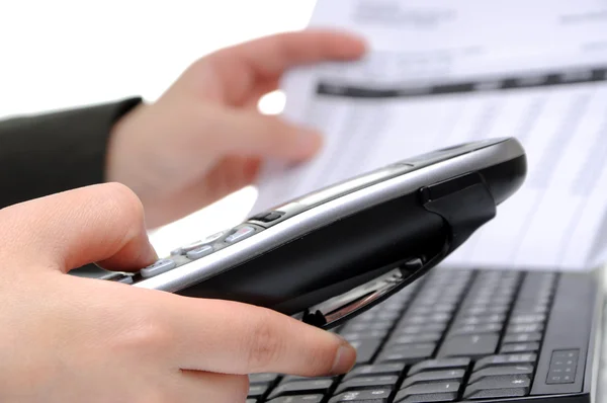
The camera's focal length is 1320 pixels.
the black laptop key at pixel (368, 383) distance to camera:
14.8 inches.
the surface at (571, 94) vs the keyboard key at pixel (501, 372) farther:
The surface at (571, 94).
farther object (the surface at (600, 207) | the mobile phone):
The surface at (600, 207).
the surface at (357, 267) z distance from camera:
14.9 inches.
